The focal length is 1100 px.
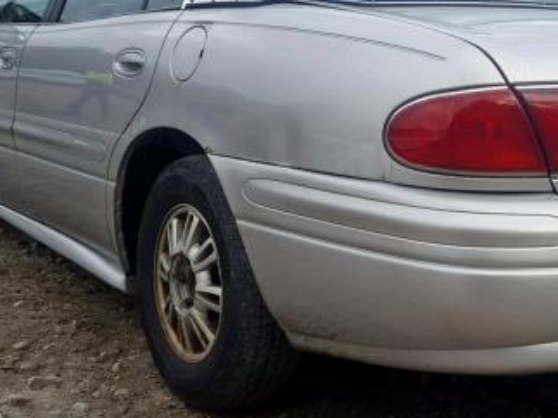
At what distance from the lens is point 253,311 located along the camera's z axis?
2.78 meters

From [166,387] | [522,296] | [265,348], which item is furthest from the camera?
[166,387]

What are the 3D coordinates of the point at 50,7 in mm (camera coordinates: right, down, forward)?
(-836, -742, 4135)

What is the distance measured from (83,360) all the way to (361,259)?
147 centimetres

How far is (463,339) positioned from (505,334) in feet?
0.30

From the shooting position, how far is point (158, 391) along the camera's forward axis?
3.32 m

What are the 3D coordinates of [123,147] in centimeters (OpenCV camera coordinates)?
(-46, -18, 330)

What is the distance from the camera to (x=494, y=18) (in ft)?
9.18

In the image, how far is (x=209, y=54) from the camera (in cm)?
294

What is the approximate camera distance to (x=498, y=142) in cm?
232

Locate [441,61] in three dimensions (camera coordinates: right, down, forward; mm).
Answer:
(354, -323, 2387)

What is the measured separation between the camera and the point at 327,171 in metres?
2.51

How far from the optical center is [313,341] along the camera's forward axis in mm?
2638

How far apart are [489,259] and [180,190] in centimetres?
104

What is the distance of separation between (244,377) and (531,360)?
82cm

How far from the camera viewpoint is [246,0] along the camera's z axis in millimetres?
3065

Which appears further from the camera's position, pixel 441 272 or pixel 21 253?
pixel 21 253

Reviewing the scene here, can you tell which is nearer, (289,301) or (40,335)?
(289,301)

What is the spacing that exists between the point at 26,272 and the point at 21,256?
0.87 ft

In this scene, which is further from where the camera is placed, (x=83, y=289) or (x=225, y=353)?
(x=83, y=289)

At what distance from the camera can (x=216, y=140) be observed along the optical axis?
9.35ft

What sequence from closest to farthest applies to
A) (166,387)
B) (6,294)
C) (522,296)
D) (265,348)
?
1. (522,296)
2. (265,348)
3. (166,387)
4. (6,294)

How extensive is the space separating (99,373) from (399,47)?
1.57 m
